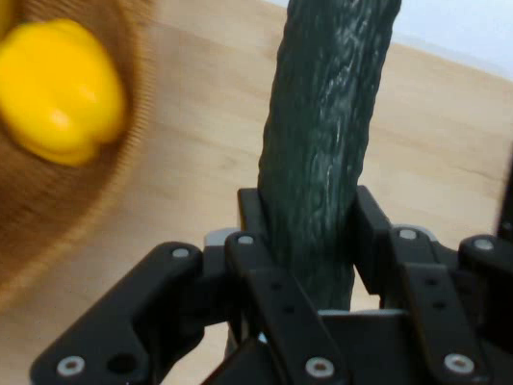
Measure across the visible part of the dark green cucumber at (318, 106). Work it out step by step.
Real span ≈ 3.0 cm
Opposite edges: (272, 98), (370, 116)
Apparent span = √((370 − 272)² + (116 − 98)²) = 100 px
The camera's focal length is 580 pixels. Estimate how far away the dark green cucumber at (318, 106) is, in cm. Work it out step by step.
Distance from the camera = focal length × real span / apparent span = 580 × 3.0 / 100 = 17.4 cm
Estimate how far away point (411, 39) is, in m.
0.441
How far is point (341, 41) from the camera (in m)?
0.166
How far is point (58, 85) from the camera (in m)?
0.341
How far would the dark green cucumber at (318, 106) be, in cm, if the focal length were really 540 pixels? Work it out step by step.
Distance from the camera = focal length × real span / apparent span = 540 × 3.0 / 100 = 16.2 cm
